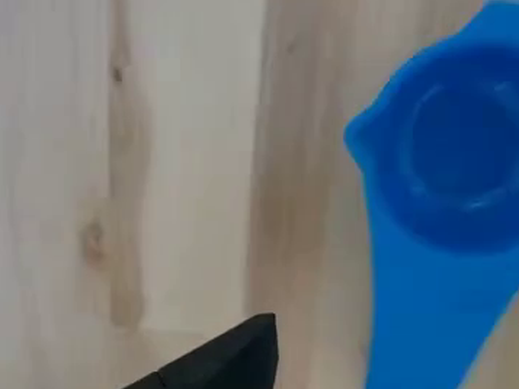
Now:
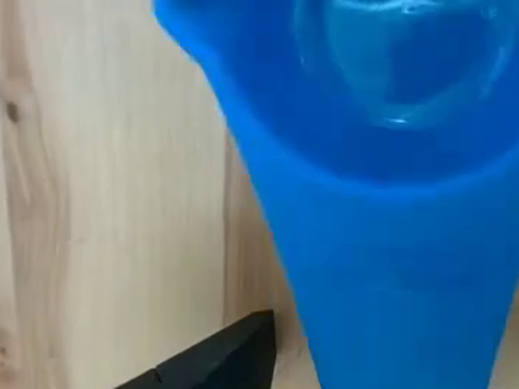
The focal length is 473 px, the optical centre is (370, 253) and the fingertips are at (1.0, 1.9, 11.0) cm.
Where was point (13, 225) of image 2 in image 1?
[111, 155]
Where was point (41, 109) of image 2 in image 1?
[135, 78]
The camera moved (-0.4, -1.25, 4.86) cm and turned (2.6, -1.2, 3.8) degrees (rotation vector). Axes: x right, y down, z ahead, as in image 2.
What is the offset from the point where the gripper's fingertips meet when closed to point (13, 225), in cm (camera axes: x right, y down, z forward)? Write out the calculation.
Match in image 1: (111, 155)
Lens distortion: small
Without the rotation = (111, 155) rotated by (-2.6, 1.2, -3.8) degrees = (121, 195)
Parallax in x = 121 - 13 = 108 px
Pixels from centre = 121 - 370 = -249 px
Depth = (focal length * move right - pixels from centre * move ahead) / parallax = (473 * (-0.4) - (-249) * 4.86) / 108 = (-189.2 - (-1210.14)) / 108 = 1020.94 / 108 = 9.5 cm
Right of the camera = (x - centre x) * depth / focal length = (13 - 370) * 9.5 / 473 = -7.2 cm
Down from the camera = (y - centre y) * depth / focal length = (225 - 253) * 9.5 / 473 = -0.6 cm
Offset = (right, down, depth) - fingertips = (-7.2, -0.6, 9.5) - (1.0, 1.9, 11.0) = (-8.2, -2.5, -1.5) cm
If I closed now, would that point be between the fingertips? no
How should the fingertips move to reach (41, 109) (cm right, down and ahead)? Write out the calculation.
Match in image 1: (135, 78)
Lens distortion: small
Without the rotation = (135, 78) rotated by (-2.6, 1.2, -3.8) degrees = (140, 119)
Parallax in x = 140 - 41 = 99 px
Pixels from centre = 140 - 370 = -230 px
Depth = (focal length * move right - pixels from centre * move ahead) / parallax = (473 * (-0.4) - (-230) * 4.86) / 99 = (-189.2 - (-1117.8)) / 99 = 928.6 / 99 = 9.4 cm
Right of the camera = (x - centre x) * depth / focal length = (41 - 370) * 9.4 / 473 = -6.5 cm
Down from the camera = (y - centre y) * depth / focal length = (109 - 253) * 9.4 / 473 = -2.9 cm
Offset = (right, down, depth) - fingertips = (-6.5, -2.9, 9.4) - (1.0, 1.9, 11.0) = (-7.5, -4.8, -1.6) cm
If I closed now, would that point be between the fingertips? no
